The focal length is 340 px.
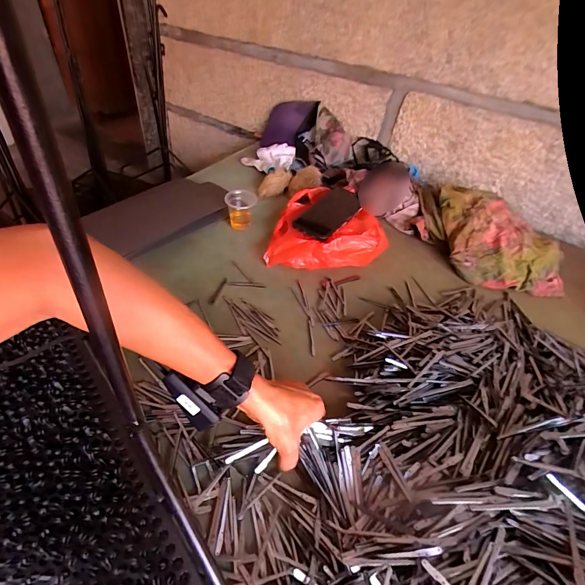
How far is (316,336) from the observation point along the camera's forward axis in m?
0.536

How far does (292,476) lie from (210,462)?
9.4cm

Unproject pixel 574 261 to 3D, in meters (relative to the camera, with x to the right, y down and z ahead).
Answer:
(0.574, -0.063, 0.747)

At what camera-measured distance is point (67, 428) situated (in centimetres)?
31.2

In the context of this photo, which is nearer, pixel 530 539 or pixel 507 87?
pixel 530 539

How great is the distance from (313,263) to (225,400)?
355mm

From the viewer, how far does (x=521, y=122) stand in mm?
744

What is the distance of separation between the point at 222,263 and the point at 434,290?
391 mm

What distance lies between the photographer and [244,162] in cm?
91.0

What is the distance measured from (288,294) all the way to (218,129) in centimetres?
85.0

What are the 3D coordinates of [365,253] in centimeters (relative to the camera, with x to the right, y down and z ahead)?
(13.1, -7.1, 63.5)

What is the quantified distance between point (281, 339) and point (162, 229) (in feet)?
1.139

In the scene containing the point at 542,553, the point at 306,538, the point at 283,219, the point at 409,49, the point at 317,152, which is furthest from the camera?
the point at 317,152

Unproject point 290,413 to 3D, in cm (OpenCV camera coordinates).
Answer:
(-0.4, 12.3, 35.0)

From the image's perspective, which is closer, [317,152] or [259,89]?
[317,152]

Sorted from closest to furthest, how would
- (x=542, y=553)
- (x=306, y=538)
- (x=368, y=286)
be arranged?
(x=542, y=553) < (x=306, y=538) < (x=368, y=286)

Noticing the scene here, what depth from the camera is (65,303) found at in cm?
23.4

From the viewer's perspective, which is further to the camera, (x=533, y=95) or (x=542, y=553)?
(x=533, y=95)

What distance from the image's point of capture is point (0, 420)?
0.999 feet

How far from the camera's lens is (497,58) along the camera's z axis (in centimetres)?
71.5

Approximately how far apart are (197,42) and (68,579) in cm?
128.0

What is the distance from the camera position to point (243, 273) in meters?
0.611

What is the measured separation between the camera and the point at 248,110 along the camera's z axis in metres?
1.092
